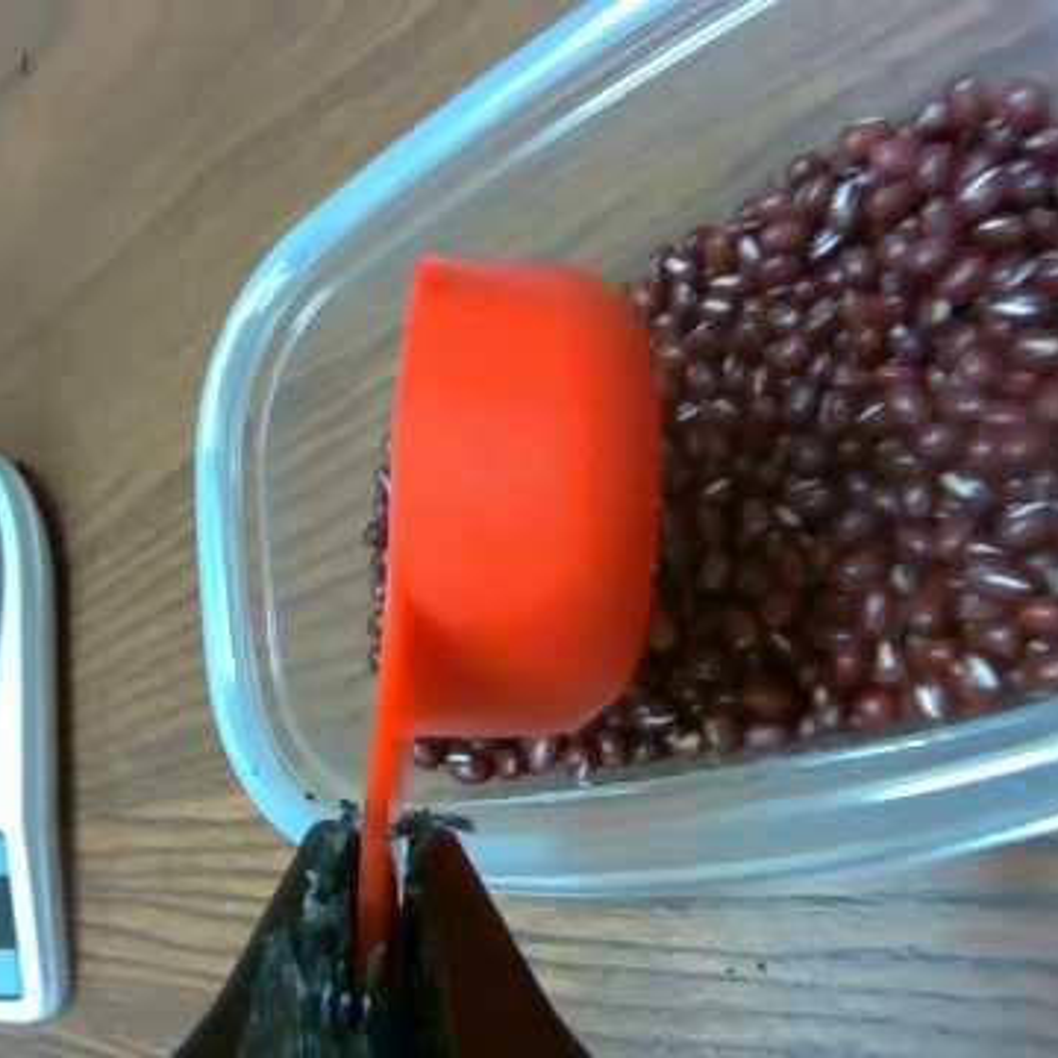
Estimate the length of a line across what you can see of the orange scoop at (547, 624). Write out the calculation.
Real size ~ 2.8 cm
Opposite edges: (385, 613), (643, 632)
Size in the image = sqrt((643 - 385)**2 + (632 - 613)**2) = 259 px
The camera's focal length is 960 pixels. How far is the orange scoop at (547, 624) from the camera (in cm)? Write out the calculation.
Distance from the camera = focal length * real size / size in the image = 960 * 2.8 / 259 = 10.4 cm
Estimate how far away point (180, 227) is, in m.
0.351
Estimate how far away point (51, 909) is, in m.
0.320
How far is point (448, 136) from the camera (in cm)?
15.5
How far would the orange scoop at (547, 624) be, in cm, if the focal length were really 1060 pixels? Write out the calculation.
Distance from the camera = focal length * real size / size in the image = 1060 * 2.8 / 259 = 11.5 cm
